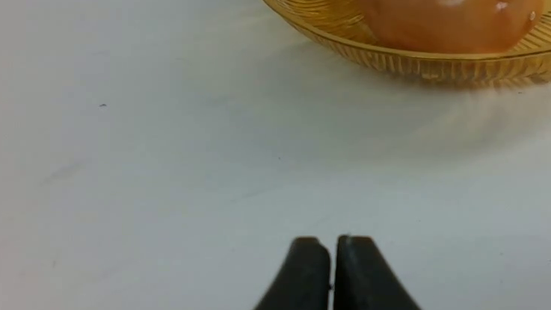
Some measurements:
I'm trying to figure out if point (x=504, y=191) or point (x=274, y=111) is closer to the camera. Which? point (x=504, y=191)
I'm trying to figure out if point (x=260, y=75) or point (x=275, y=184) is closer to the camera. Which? point (x=275, y=184)
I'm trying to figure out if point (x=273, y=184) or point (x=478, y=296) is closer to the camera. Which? point (x=478, y=296)
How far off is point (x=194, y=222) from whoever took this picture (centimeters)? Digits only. 30.1
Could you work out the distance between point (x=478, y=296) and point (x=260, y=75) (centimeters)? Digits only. 17.4
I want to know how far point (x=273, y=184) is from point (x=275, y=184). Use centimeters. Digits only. 0.1
